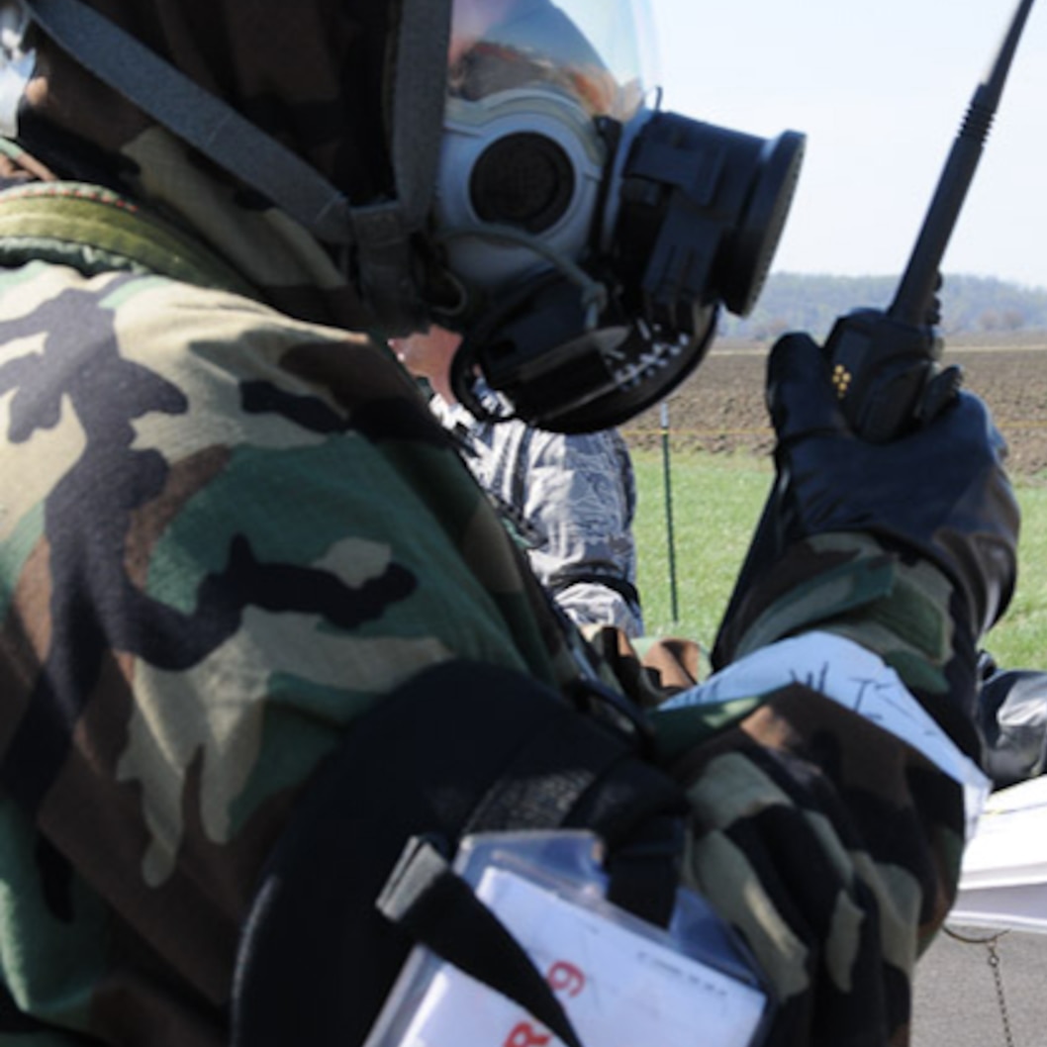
The estimated depth of the clear badge holder from the camera is 104.5 cm.
The difference in camera distance, the spot at column 958, row 438 minus the spot at column 842, row 1040, is 23.8 cm.
When the spot at column 567, row 915 and the spot at column 850, row 583 are compared by distance to the camera, the closer is the spot at column 567, row 915.
The distance between the lens and the black glove located at column 895, row 481 is 129.1 cm.
